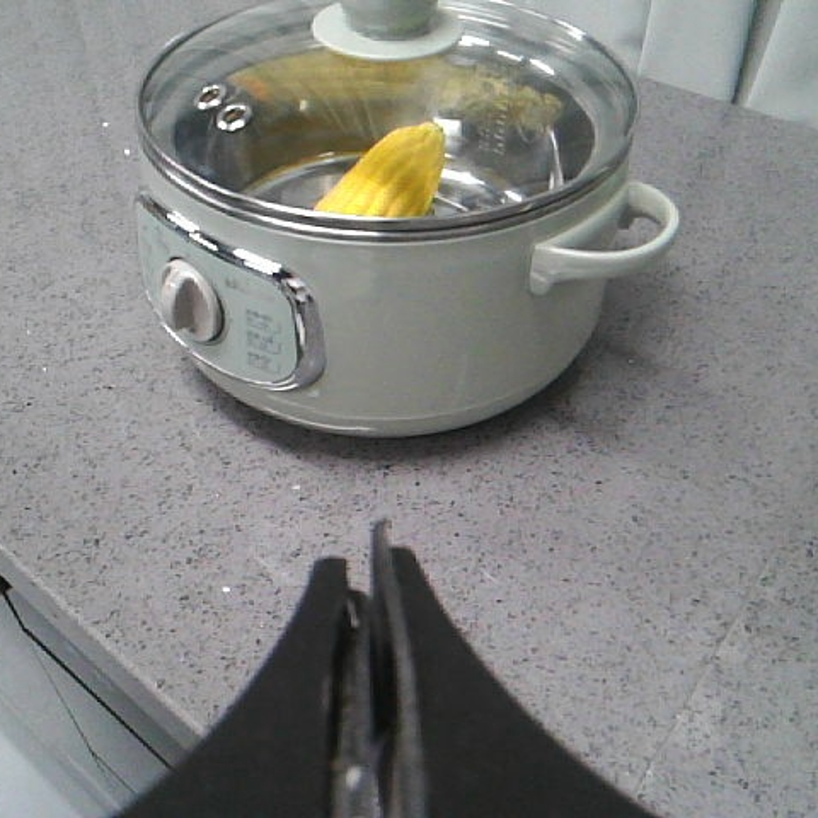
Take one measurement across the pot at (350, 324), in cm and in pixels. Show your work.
True size ≈ 23.7 cm
Edges: (138, 218), (677, 218)
Size in the image = 677 - 138 = 539 px
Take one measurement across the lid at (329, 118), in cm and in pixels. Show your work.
True size ≈ 22.8 cm
Edges: (138, 118), (633, 118)
Size in the image = 633 - 138 = 495 px
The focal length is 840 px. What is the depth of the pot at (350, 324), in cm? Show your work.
Depth = focal length * true size / size in the image = 840 * 23.7 / 539 = 36.9 cm
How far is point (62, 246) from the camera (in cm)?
55.5
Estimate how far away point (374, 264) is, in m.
0.333
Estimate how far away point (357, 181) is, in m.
0.437
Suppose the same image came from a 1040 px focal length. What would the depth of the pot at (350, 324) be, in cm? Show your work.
Depth = focal length * true size / size in the image = 1040 * 23.7 / 539 = 45.7 cm
